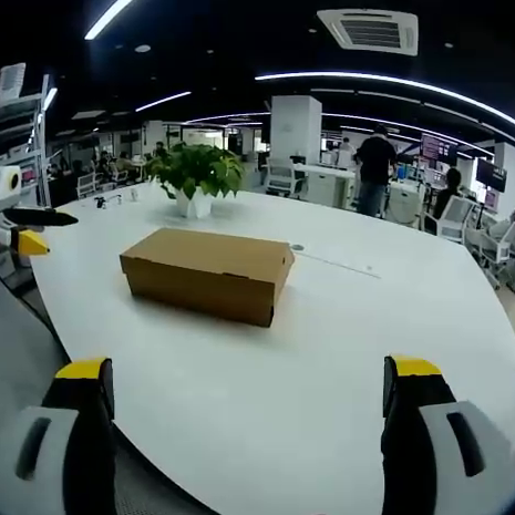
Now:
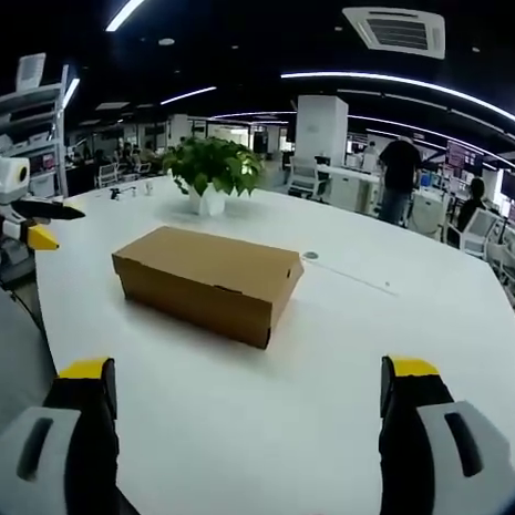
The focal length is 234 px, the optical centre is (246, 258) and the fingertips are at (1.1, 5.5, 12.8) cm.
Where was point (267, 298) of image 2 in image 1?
[270, 280]
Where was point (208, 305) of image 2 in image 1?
[213, 292]
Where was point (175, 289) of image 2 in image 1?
[180, 282]
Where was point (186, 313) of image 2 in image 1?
[193, 303]
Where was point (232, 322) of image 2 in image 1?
[236, 306]
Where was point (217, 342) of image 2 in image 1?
[222, 325]
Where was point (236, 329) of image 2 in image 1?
[240, 311]
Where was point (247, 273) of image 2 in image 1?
[247, 261]
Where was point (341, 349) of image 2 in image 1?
[335, 325]
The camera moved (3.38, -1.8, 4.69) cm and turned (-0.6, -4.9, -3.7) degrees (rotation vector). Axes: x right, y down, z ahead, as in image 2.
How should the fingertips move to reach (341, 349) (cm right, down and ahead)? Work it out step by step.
Match in image 1: (335, 325)
Lens distortion: too large to triangulate
Estimated depth: about 31.5 cm
Right of the camera: about 14.4 cm
Down from the camera: about 13.8 cm
From the fingertips = (right, down, depth) - fingertips = (14.4, 13.8, 31.5) - (1.1, 5.5, 12.8) = (13.3, 8.3, 18.7) cm
Between the fingers? no
